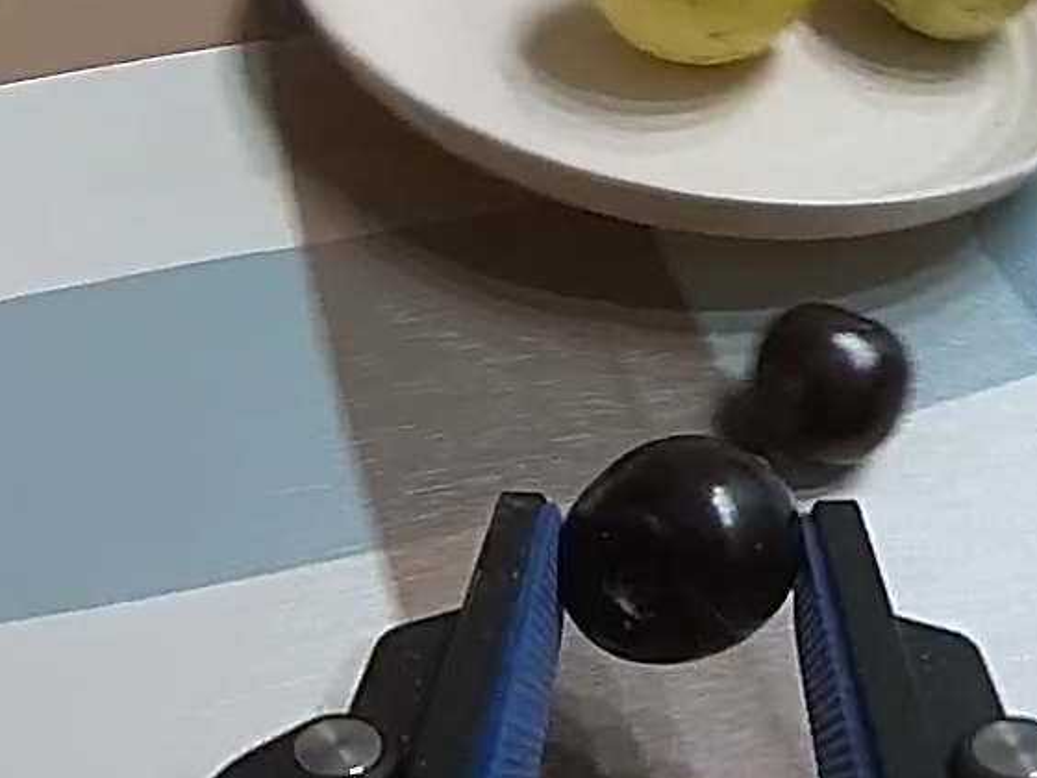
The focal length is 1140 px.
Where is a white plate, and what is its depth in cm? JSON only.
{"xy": [869, 125], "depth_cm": 26.0}
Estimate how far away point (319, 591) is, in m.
0.168
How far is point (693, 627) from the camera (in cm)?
12.0
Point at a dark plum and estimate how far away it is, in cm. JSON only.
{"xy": [684, 543], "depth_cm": 11.9}
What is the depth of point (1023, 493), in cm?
19.7
